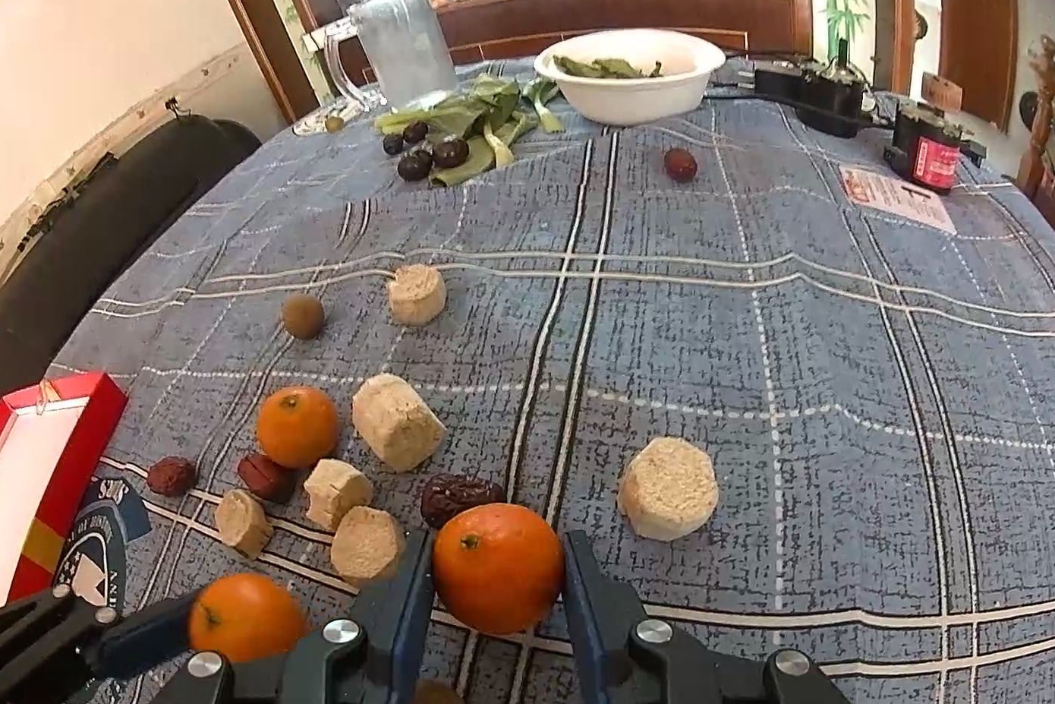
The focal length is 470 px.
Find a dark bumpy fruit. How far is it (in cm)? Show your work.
Pixel: (449, 496)
Opposite edges: (420, 508), (486, 480)
Span in the image = √((486 - 420)² + (508 - 480)²) = 72 px
Real span ≈ 2.2 cm
Distance = focal length · real span / span in the image = 470 · 2.2 / 72 = 14.4 cm
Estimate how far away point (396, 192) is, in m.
0.301
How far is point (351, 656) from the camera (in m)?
0.072
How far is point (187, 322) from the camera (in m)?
0.281
